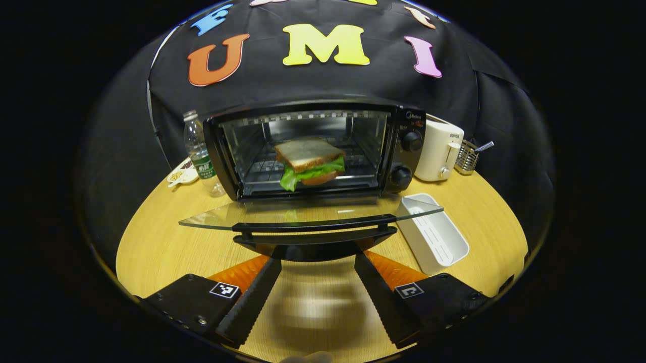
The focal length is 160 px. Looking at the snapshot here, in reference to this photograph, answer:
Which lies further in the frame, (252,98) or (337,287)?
(252,98)

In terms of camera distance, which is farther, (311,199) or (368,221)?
(311,199)

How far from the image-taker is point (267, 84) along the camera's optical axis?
44.3cm

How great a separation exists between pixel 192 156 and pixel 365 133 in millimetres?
348

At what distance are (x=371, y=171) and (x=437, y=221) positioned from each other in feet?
0.49

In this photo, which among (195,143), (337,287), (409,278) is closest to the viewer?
(409,278)

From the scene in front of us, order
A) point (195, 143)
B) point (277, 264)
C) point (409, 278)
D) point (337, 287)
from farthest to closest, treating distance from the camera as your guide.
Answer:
point (195, 143) → point (337, 287) → point (277, 264) → point (409, 278)

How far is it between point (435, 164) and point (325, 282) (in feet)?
1.07

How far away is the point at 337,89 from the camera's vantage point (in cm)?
48.6

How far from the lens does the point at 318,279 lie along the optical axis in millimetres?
168

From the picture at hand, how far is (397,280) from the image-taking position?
8.3 centimetres

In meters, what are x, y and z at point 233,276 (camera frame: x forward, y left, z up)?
(0.087, 0.065, -0.075)

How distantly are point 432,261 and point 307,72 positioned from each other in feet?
2.17

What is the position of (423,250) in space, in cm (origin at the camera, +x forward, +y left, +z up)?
(16.3, -13.3, -9.7)

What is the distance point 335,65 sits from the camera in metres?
0.43

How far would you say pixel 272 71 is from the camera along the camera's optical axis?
415 millimetres

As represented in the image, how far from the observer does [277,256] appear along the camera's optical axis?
0.12 m

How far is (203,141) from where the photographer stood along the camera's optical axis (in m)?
0.23

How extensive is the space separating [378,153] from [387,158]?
0.062ft

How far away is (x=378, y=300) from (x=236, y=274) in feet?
0.34

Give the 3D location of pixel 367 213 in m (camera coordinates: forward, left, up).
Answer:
(0.256, -0.077, -0.052)

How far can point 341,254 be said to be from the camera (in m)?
0.12
